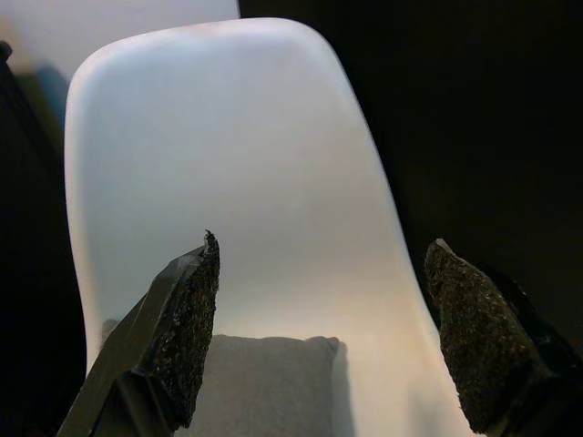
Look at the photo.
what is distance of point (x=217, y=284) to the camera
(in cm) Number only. 10.6
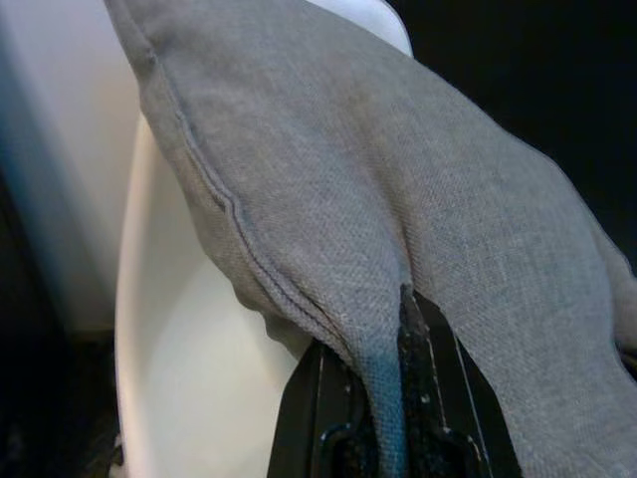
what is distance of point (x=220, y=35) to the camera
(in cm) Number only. 16.8
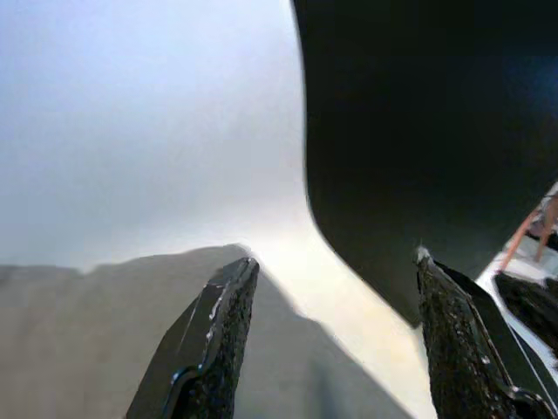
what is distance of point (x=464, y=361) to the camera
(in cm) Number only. 7.6
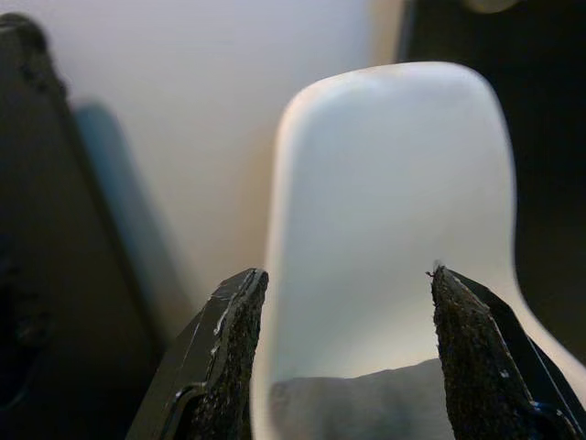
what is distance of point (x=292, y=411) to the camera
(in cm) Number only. 37.9
